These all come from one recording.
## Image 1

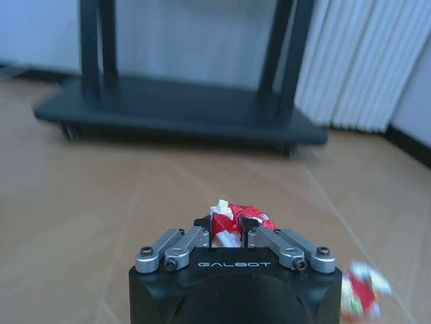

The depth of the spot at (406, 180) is 0.707 m.
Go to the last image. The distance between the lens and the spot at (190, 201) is 0.496 m.
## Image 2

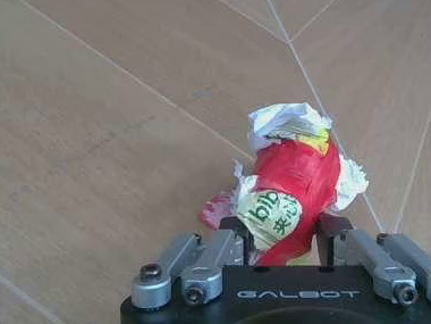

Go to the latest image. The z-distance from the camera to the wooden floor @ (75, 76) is 0.280 m.
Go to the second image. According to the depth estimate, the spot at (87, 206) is 0.230 m from the camera.
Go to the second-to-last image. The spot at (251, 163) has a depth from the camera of 0.661 m.
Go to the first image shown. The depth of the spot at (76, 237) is 0.385 m.
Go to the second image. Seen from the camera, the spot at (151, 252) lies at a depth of 0.225 m.
